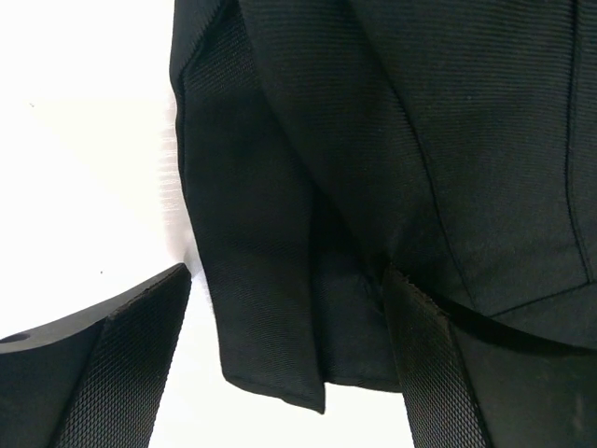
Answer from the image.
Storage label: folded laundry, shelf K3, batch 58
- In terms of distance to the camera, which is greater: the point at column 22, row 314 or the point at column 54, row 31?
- The point at column 22, row 314 is deeper.
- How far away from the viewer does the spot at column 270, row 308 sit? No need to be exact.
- 15 cm.
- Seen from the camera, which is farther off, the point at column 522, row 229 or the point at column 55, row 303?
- The point at column 55, row 303, I'd say.
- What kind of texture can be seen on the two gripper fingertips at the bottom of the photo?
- Fine ridges
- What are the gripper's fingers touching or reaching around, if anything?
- Possibly the dark fabric
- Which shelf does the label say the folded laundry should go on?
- Shelf K3
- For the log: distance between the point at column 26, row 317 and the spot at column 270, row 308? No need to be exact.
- roughly 11 cm
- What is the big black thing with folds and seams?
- It is a piece of black fabric, possibly a garment.
